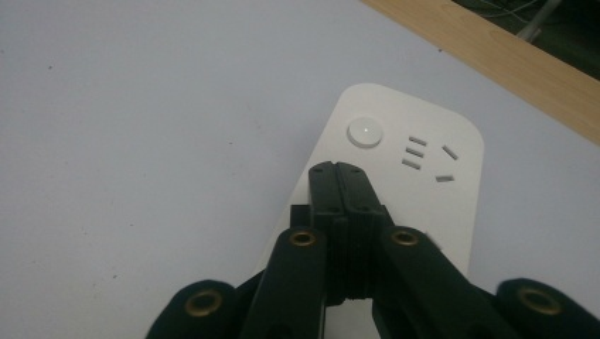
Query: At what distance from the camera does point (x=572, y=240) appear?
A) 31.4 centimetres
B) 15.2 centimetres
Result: B)
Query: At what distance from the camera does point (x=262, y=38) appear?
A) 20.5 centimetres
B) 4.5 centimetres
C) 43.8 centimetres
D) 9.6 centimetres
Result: A)
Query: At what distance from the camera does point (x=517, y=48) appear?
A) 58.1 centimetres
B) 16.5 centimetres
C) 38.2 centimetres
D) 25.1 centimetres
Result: D)
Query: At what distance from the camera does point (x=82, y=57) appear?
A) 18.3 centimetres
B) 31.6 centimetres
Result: A)
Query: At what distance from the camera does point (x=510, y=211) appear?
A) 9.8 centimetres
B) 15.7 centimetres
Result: B)
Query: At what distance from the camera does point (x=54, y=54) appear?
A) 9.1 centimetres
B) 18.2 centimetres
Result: B)
